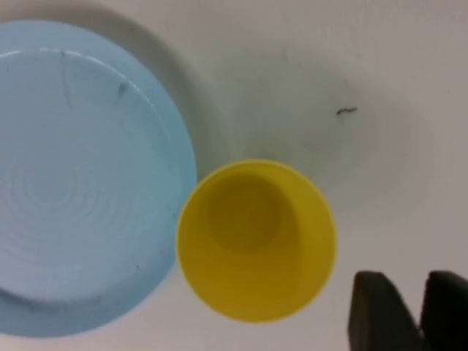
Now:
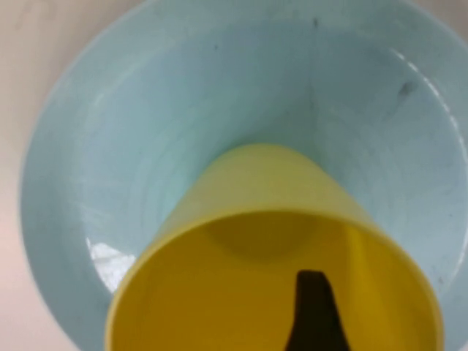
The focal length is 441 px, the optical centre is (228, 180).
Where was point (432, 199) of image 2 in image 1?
[166, 165]
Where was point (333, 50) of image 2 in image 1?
[80, 72]
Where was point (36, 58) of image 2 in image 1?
out of view
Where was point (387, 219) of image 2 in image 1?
[140, 180]
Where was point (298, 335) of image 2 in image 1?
on the gripper
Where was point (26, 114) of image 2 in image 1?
out of view
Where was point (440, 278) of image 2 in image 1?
hidden
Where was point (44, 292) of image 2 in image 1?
out of view
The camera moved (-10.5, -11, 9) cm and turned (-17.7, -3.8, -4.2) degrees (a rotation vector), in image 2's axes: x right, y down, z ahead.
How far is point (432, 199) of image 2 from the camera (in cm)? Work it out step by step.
Match in image 1: (166, 165)
Lens distortion: small
Without the rotation = (166, 165) rotated by (17.7, 3.8, 4.2) degrees = (199, 19)
Shift in x = 199 - 432 = -233 px
Pixels from centre = 199 - 228 = -29 px
Depth = (focal length · move right - pixels from centre · move ahead) / shift = (441 · (-10.5) - (-29) · 9) / (-233) = (-4630.5 - (-261)) / (-233) = -4369.5 / (-233) = 18.8 cm
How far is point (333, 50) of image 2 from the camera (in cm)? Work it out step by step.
Match in image 1: (80, 72)
Lens distortion: small
Without the rotation = (80, 72) rotated by (17.7, 3.8, 4.2) degrees = (108, -97)
Shift in x = 108 - 333 = -225 px
Pixels from centre = 108 - 228 = -120 px
Depth = (focal length · move right - pixels from centre · move ahead) / shift = (441 · (-10.5) - (-120) · 9) / (-225) = (-4630.5 - (-1080)) / (-225) = -3550.5 / (-225) = 15.8 cm
